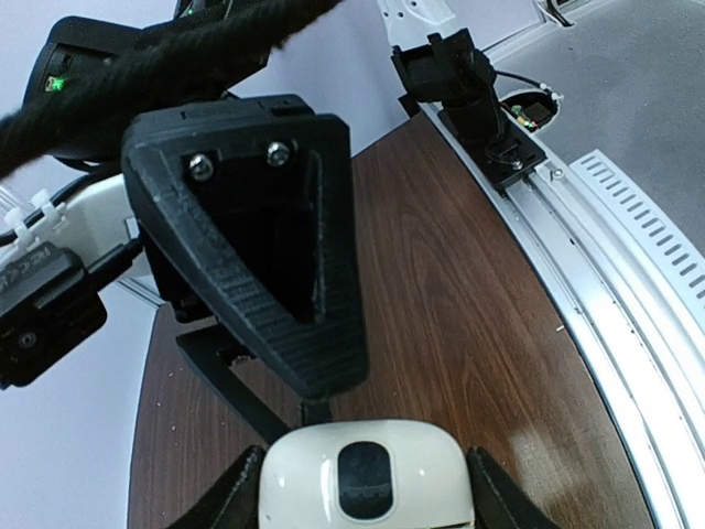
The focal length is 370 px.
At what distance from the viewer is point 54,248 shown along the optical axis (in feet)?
0.32

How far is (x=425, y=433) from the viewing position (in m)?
0.09

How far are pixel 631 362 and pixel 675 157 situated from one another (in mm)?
208

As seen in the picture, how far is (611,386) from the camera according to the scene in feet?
0.70

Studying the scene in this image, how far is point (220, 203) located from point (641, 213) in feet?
1.07

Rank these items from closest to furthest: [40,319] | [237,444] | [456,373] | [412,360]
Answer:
1. [40,319]
2. [456,373]
3. [412,360]
4. [237,444]

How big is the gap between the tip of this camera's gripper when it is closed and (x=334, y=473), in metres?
0.02

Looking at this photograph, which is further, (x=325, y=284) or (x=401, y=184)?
(x=401, y=184)

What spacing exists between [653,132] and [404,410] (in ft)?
1.22

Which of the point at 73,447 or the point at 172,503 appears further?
the point at 73,447

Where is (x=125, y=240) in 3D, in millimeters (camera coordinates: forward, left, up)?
(116, 86, 13)

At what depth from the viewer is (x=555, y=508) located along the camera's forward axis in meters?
0.19

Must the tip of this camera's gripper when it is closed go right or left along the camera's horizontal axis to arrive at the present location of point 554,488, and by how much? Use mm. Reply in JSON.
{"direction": "right", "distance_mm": 130}

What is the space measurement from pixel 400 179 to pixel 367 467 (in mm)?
439

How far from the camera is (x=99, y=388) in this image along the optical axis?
0.57 meters

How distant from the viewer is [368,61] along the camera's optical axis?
0.52 meters

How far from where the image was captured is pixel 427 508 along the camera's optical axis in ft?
0.23

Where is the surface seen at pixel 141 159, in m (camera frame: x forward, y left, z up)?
(0.076, 0.053, 0.028)

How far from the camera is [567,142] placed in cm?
34.0

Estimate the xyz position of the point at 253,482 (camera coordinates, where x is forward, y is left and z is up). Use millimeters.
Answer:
(73, 25, -47)

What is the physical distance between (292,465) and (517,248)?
299 mm

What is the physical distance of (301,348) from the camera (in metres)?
0.07

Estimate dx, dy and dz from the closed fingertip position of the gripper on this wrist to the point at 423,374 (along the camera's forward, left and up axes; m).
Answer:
(0.220, -0.052, -0.033)

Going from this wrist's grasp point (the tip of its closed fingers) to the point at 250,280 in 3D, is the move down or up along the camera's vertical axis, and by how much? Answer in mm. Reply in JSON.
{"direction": "up", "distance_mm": 52}

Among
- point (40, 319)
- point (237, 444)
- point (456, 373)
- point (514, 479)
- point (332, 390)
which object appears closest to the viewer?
point (332, 390)

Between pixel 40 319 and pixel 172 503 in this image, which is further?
pixel 172 503

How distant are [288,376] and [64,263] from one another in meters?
0.09
